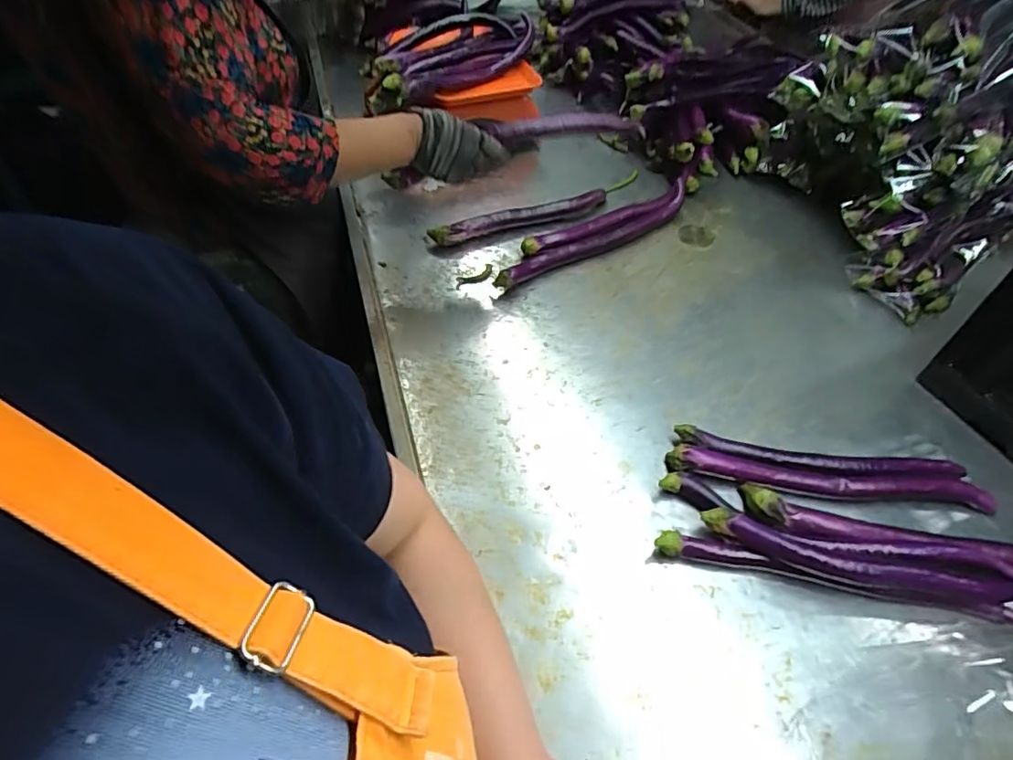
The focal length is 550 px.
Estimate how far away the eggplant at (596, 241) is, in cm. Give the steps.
Endpoints: (503, 290), (685, 194)
True size ≈ 32.5 cm
Size in pixels = √((685 - 503)² + (290 - 194)²) = 206 px
Depth = focal length · true size / size in pixels = 550 · 32.5 / 206 = 86.8 cm
